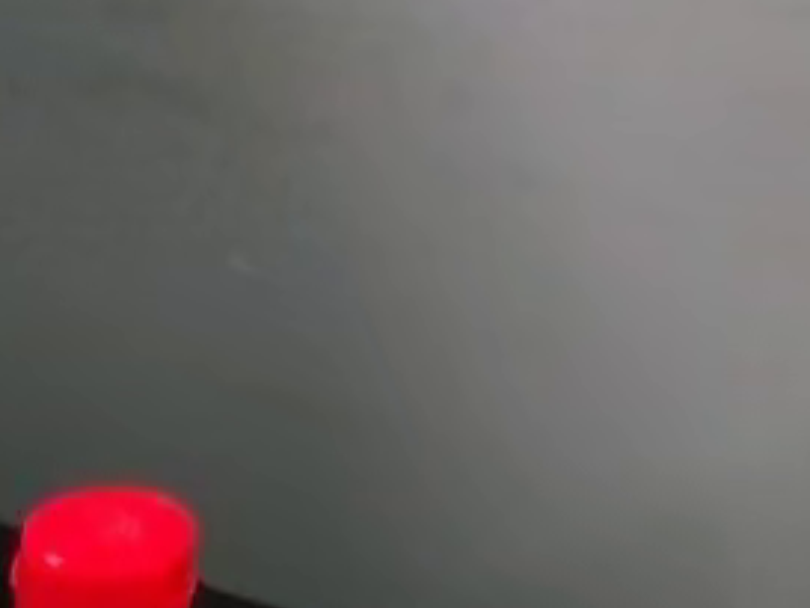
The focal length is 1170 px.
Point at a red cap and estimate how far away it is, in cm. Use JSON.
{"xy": [105, 559], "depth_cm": 19.7}
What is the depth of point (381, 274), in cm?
76.4
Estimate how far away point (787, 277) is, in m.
0.700
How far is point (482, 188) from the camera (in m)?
0.736
